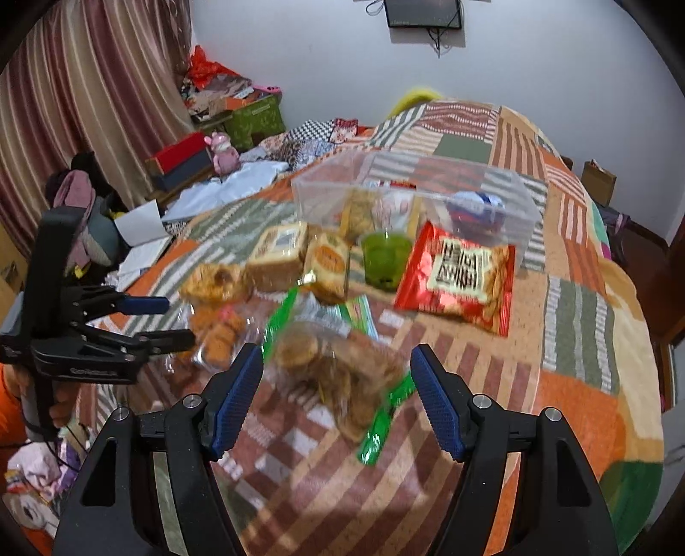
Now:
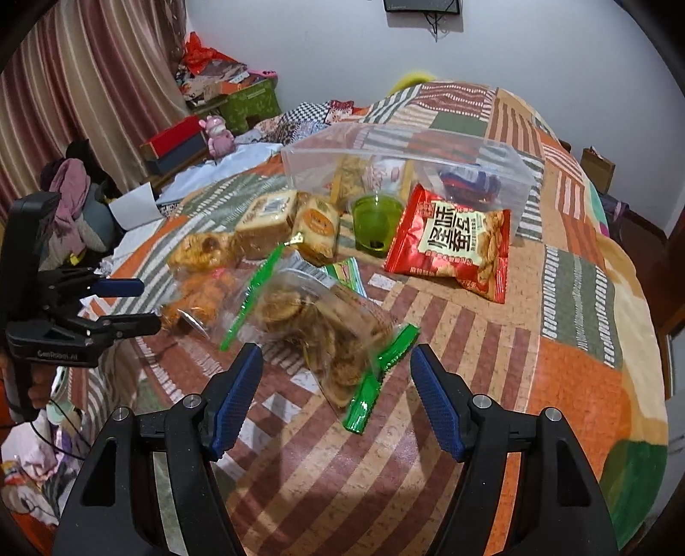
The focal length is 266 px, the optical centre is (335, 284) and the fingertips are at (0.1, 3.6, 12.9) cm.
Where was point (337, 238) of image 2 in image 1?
[347, 274]
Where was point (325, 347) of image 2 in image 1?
[341, 388]
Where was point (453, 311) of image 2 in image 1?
[458, 347]
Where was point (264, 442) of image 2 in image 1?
[285, 473]
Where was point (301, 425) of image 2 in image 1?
[318, 458]
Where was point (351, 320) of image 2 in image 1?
[365, 364]
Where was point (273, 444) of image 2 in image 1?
[293, 476]
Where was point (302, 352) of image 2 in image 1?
[318, 390]
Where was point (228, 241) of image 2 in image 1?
[240, 274]
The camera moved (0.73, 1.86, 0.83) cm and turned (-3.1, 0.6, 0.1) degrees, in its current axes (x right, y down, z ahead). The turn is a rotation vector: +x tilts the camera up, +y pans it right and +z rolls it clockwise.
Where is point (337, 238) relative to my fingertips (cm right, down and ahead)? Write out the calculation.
In image 1: (347, 274)
Lens distortion: small
With the camera's turn undone = (347, 274) rotated by (3.1, -0.6, -0.1) degrees = (344, 260)
Parallax in y = 260 − 238 = 22 px
Pixels from centre = 260 − 284 = -24 px
Depth = (focal length × move down − pixels from centre × move ahead) ÷ parallax = (266 × 1.86 − (-24) × 0.83) ÷ 22 = (494.76 − (-19.92)) ÷ 22 = 514.68 ÷ 22 = 23.4 cm
Right of the camera = (x − centre x) × depth ÷ focal length = (337 − 335) × 23.4 ÷ 266 = 0.2 cm
Down from the camera = (y − centre y) × depth ÷ focal length = (238 − 284) × 23.4 ÷ 266 = -4.0 cm
From the fingertips = (right, down, depth) − fingertips = (0.2, -4.0, 23.4) − (0.1, 3.6, 12.9) = (0.1, -7.6, 10.5) cm
Between the fingers? no
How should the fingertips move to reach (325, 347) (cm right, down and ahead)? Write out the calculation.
In image 1: (341, 388)
Lens distortion: too large to triangulate
Estimated depth ≈ 14.0 cm
Right of the camera = (x − centre x) × depth ÷ focal length = (325 − 335) × 14.0 ÷ 266 = -0.5 cm
Down from the camera = (y − centre y) × depth ÷ focal length = (347 − 284) × 14.0 ÷ 266 = 3.3 cm
From the fingertips = (right, down, depth) − fingertips = (-0.5, 3.3, 14.0) − (0.1, 3.6, 12.9) = (-0.6, -0.3, 1.1) cm
Between the fingers? maybe
